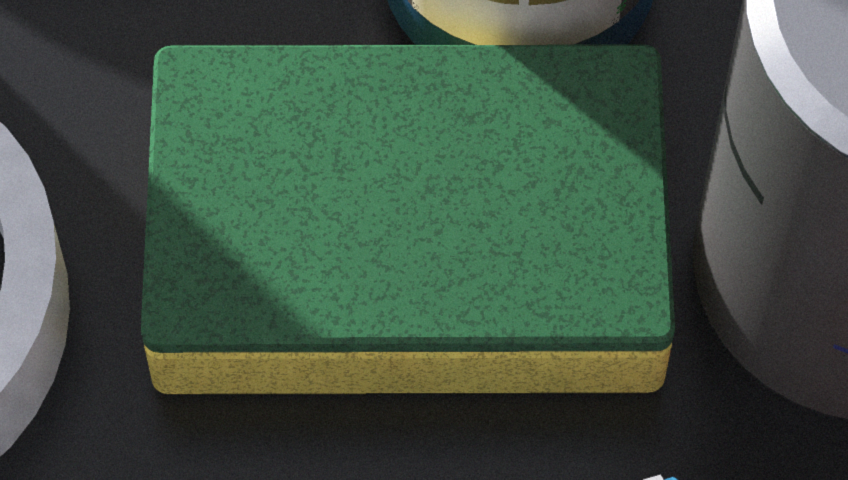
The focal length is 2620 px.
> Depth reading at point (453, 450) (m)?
Point (453, 450) sits about 0.540 metres away.
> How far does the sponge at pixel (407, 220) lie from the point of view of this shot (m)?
Looks like 0.534 metres.
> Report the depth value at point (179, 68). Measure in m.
Around 0.550 metres.
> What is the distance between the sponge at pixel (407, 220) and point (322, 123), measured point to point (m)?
It's about 0.029 metres.
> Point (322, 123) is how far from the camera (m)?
Depth: 0.544 metres.
